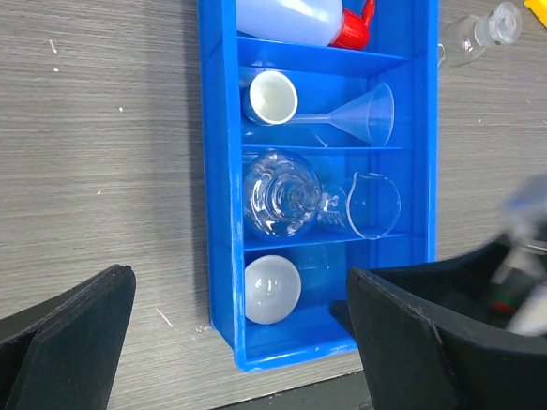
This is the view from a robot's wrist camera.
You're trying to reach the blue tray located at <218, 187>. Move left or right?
left
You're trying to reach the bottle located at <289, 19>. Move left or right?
right
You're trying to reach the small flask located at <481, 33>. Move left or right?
right
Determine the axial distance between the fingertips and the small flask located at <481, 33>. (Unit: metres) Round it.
0.29 metres
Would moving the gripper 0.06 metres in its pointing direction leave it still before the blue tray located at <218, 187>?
yep
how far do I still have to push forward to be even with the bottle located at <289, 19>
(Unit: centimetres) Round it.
25 centimetres
